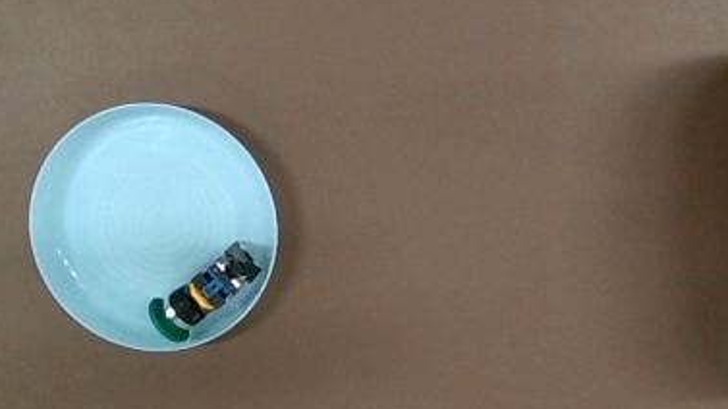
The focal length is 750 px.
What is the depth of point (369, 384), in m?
0.573
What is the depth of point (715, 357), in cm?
56.0
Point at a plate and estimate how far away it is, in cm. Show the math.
Location: (145, 191)
Opposite edges: (29, 227), (277, 227)
Size in pixels = 277 - 29 = 248 px
Real size ≈ 18.5 cm
Depth = focal length · real size / size in pixels = 750 · 18.5 / 248 = 55.9 cm
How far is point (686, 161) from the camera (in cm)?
54.5
